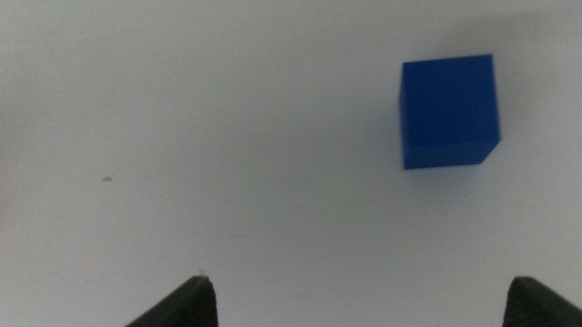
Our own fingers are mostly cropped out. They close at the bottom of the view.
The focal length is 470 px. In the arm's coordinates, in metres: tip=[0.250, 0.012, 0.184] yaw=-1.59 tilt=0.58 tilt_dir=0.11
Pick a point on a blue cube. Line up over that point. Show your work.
Blue cube: pixel (449, 112)
Spot straight below the gripper: (369, 301)
Gap right in the image ≈ 0.045 m
Gap up in the image ≈ 0.101 m
Image right, in the arm's axes = (cos(yaw), sin(yaw)) = (cos(-1.59), sin(-1.59)) = (-0.019, -1.000)
Image up, in the arm's axes = (-sin(yaw), cos(yaw)) = (1.000, -0.019)
Move = gap right × image right + gap up × image up = 0.045 × (-0.019, -1.000) + 0.101 × (1.000, -0.019) = (0.100, -0.047) m
Target = tip + move = (0.250, 0.012) + (0.100, -0.047) = (0.350, -0.035) m
Distance to move = √(0.100² + (-0.047)²) = 0.110 m
Already lined up (within 0.02 m)? 0.110 ≥ 0.02, so no
